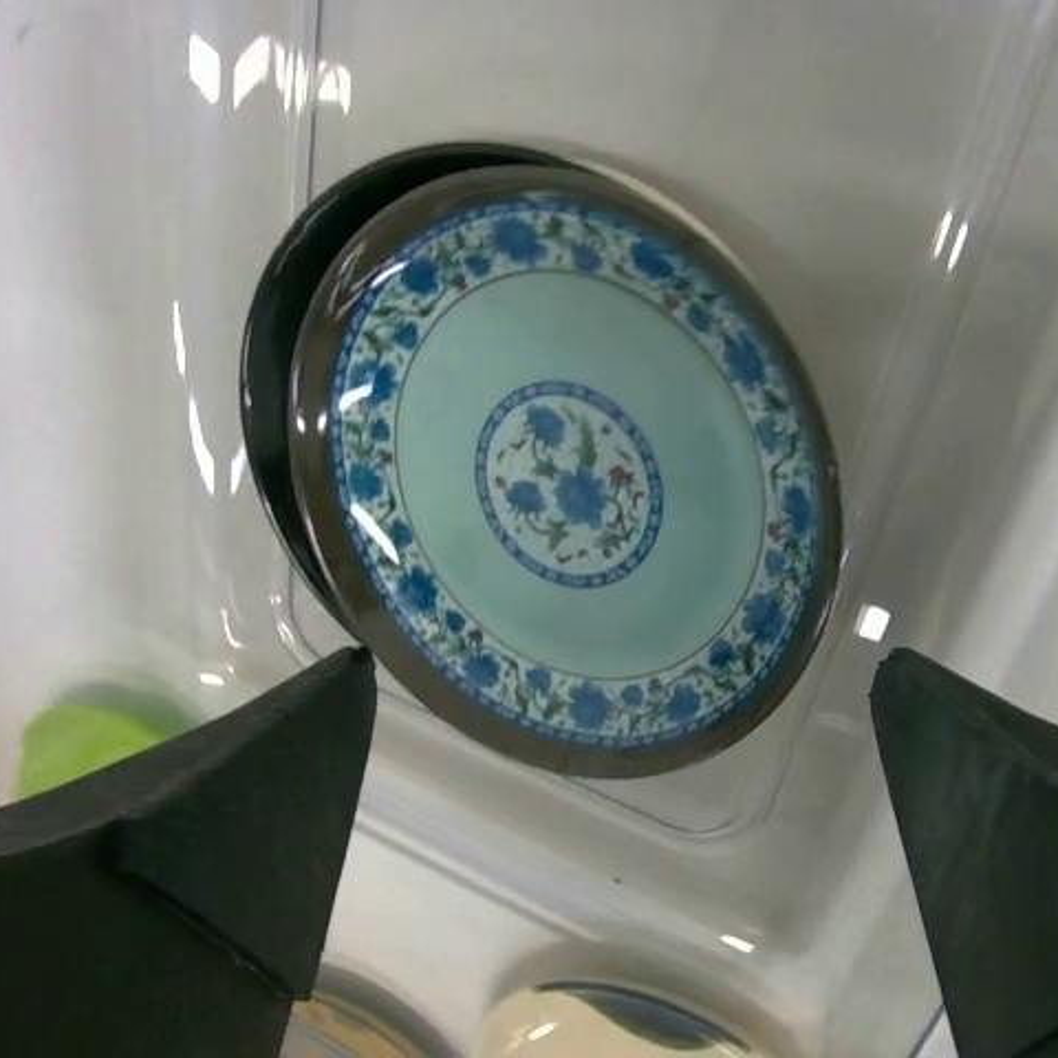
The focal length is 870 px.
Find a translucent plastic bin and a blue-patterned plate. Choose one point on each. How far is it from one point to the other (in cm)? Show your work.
Translucent plastic bin: pixel (1028, 241), depth ~ 18.7 cm
Blue-patterned plate: pixel (563, 463), depth ~ 22.1 cm
Difference in the image plane ~ 11.3 cm
Depth difference = 22.1 - 18.7 = 3.4 cm
Distance = sqrt(difference in the image plane**2 + depth difference**2) = sqrt(11.3**2 + 3.4**2) = 11.8 cm
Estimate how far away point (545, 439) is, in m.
0.221
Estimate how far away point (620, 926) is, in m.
0.302
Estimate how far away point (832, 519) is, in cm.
19.6
